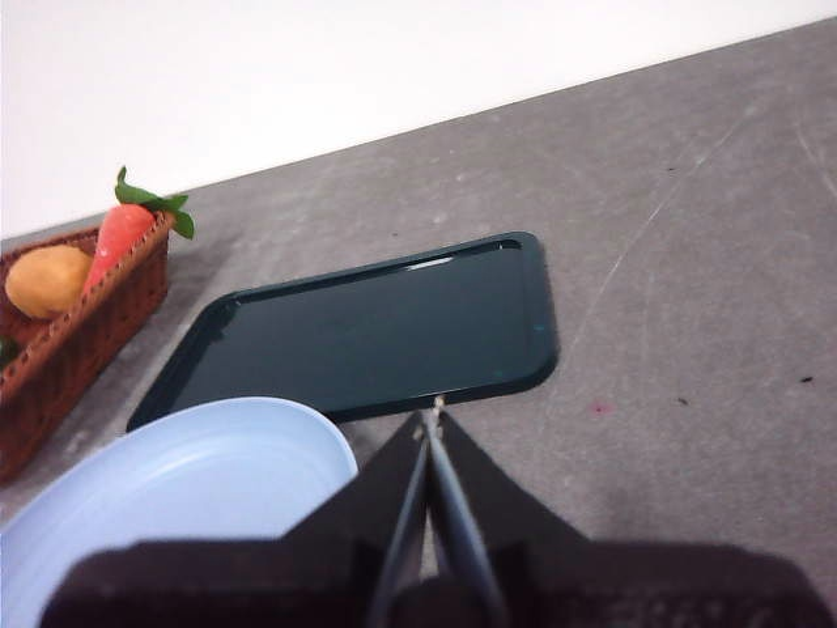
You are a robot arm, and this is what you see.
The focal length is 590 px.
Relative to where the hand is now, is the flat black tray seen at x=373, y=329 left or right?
Left
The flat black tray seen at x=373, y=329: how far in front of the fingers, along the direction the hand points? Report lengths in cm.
24.3 centimetres
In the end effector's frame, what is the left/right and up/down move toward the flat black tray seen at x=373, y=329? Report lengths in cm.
3.6 centimetres to the left, 7.8 centimetres down
